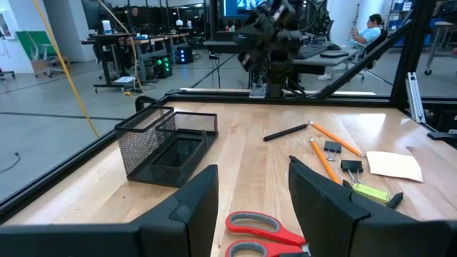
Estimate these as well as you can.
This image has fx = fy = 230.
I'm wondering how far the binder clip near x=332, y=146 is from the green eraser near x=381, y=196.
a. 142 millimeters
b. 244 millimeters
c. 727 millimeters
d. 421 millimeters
a
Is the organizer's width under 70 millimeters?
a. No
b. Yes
a
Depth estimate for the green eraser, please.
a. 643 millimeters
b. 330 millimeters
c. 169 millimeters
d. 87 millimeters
b
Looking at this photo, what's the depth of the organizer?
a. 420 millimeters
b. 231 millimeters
a
